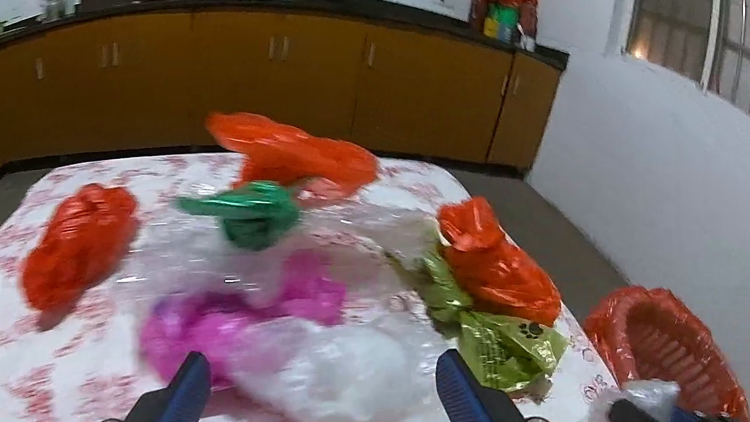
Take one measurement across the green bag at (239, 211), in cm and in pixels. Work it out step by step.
True size ≈ 3.1 cm
Edge pixels: (235, 188), (247, 249)
Size in the image = √((247 − 235)² + (249 − 188)²) = 62 px
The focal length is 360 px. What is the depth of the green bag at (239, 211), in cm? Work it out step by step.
Distance = focal length × true size / size in the image = 360 × 3.1 / 62 = 18.0 cm
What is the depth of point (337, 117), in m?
1.574
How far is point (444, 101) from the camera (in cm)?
157.9
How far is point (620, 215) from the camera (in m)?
1.278
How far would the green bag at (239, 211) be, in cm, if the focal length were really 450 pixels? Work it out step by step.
Distance = focal length × true size / size in the image = 450 × 3.1 / 62 = 22.5 cm
